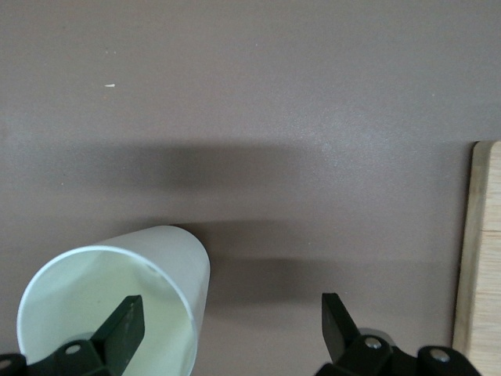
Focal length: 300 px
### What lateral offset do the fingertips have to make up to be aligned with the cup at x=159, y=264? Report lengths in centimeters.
2.7 to the left

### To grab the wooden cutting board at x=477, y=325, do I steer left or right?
right

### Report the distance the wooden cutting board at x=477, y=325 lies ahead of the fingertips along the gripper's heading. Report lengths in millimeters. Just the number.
13

